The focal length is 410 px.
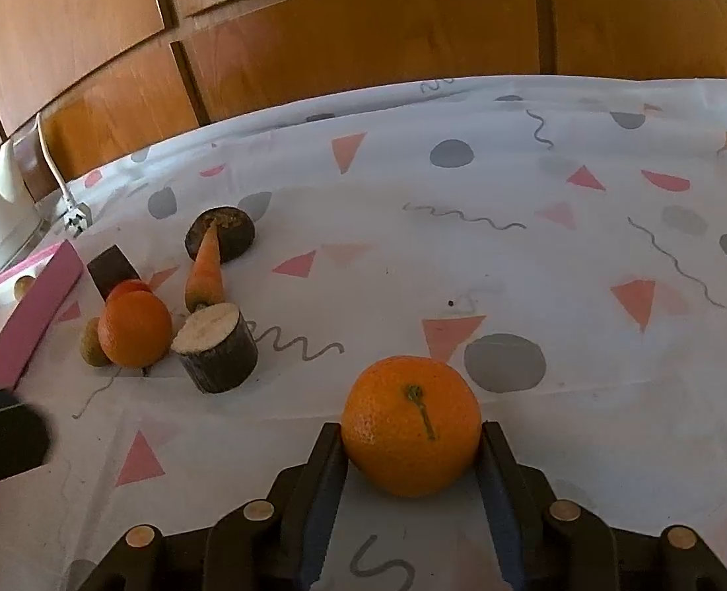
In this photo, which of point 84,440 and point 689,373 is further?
point 84,440

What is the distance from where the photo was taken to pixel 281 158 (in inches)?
11.24

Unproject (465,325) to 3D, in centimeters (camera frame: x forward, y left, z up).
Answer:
(15.8, -4.0, -1.2)

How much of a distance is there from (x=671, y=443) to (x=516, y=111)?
233 mm

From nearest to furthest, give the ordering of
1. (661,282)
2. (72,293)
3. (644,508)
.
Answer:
(644,508), (661,282), (72,293)

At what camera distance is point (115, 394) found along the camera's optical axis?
17.2 centimetres

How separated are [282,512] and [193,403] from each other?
9.8cm

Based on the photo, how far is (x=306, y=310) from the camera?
187 mm

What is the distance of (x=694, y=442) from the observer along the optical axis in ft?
0.307

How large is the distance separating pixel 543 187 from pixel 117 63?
498 millimetres

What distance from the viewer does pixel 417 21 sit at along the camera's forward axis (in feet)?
1.114

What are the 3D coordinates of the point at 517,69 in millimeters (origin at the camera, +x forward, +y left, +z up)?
(356, -153, 241)

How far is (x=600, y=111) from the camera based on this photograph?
0.769 ft

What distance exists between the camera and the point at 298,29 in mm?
355

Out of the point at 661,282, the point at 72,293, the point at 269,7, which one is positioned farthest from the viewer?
the point at 269,7

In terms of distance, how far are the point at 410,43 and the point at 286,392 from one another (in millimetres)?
366

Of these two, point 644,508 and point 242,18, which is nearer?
point 644,508

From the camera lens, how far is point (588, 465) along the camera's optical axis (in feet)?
0.336

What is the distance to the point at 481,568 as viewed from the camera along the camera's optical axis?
8.9cm

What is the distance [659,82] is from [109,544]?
0.545 m

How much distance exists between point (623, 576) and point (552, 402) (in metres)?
0.073

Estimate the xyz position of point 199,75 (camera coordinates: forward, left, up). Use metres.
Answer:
(0.393, 0.195, 0.254)

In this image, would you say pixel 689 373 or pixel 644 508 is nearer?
pixel 644 508
